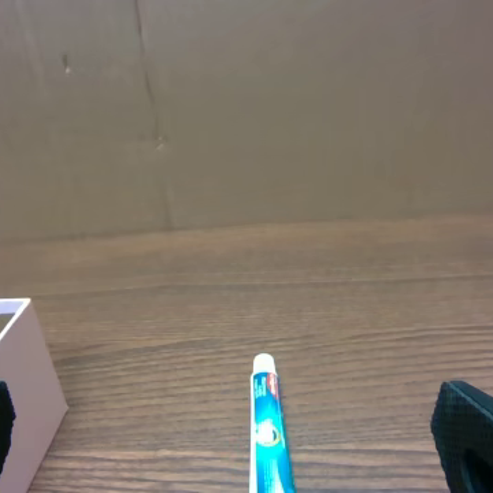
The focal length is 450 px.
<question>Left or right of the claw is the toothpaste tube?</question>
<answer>Right, that's it.</answer>
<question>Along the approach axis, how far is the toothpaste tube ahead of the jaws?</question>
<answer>Estimated 12.2 centimetres.</answer>
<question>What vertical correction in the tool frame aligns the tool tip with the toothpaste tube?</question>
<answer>A correction of 16.3 centimetres down.</answer>
